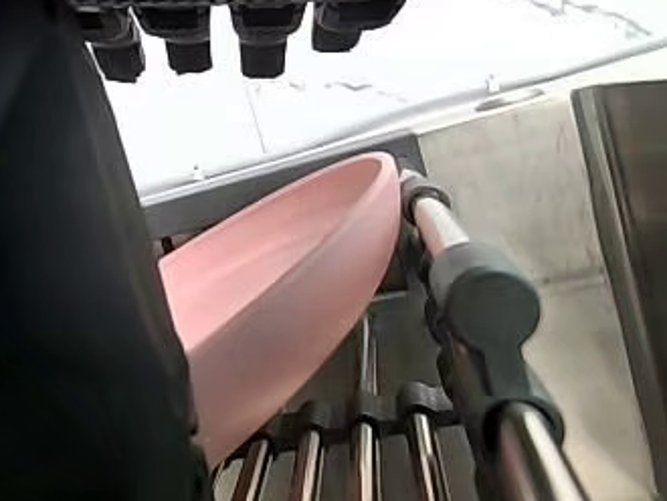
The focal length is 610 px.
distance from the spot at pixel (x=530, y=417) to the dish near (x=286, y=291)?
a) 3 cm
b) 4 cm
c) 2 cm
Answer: b
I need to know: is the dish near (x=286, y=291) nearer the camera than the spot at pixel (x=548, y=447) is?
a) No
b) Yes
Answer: a
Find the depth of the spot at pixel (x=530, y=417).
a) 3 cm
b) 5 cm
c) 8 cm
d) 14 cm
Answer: c
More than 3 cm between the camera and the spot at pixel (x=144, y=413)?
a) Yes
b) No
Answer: a
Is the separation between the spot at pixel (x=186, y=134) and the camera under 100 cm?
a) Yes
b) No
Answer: a
